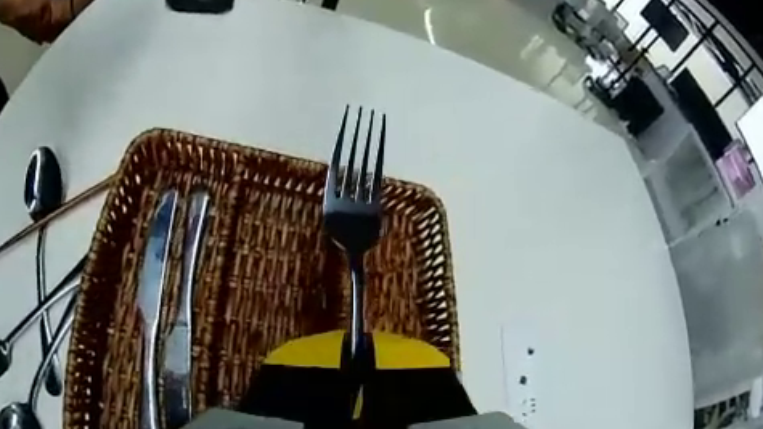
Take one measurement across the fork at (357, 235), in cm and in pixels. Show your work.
Real span ≈ 2.0 cm
Edges: (328, 234), (378, 236)
Span in pixels = √((378 - 328)² + (236 - 234)²) = 50 px
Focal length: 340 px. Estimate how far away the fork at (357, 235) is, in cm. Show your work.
Depth = focal length × real span / span in pixels = 340 × 2.0 / 50 = 13.6 cm
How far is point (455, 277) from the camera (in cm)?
30.2
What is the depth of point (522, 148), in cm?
45.5
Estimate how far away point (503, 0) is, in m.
3.717
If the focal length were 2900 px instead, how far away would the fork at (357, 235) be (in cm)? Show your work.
Depth = focal length × real span / span in pixels = 2900 × 2.0 / 50 = 116.0 cm
